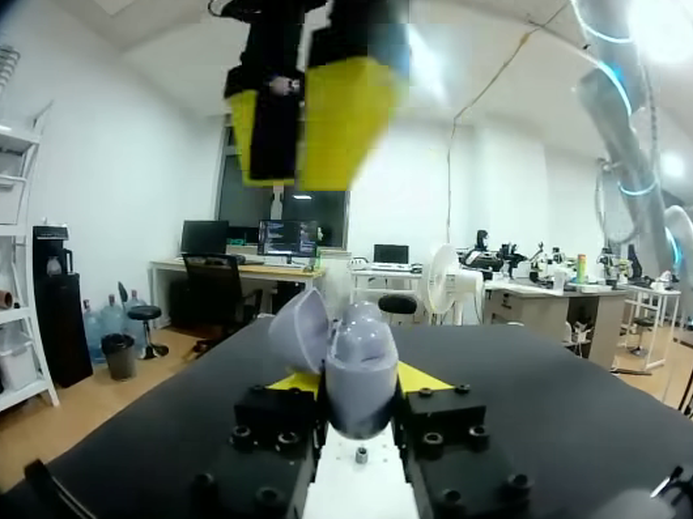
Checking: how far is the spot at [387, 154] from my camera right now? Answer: 278.4 centimeters.
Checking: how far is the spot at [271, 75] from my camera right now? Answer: 7.2 centimeters.
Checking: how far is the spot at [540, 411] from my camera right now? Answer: 22.9 centimeters.
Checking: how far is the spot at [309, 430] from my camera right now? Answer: 6.2 centimeters.
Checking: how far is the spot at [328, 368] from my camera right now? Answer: 7.9 centimeters.
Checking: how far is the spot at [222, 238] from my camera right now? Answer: 248.1 centimeters.
